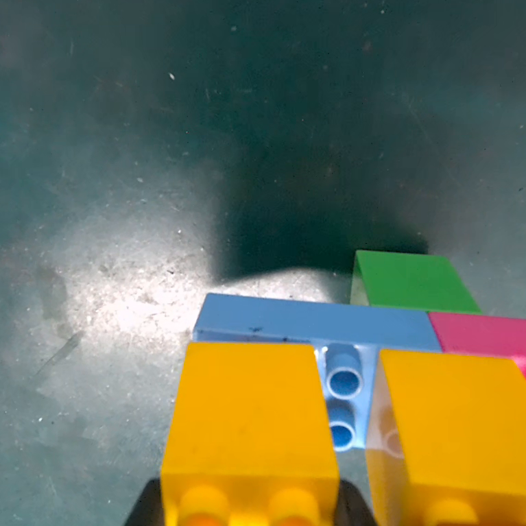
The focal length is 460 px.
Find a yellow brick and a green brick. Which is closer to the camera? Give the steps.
Yellow brick: pixel (249, 468), depth ≈ 8.1 cm
Green brick: pixel (396, 280), depth ≈ 14.2 cm
Comparison: 8.1 < 14.2
Answer: yellow brick
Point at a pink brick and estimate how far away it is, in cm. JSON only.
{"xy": [492, 337], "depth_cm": 11.5}
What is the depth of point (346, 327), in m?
0.119
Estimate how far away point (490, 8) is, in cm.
13.5
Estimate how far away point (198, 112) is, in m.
0.141
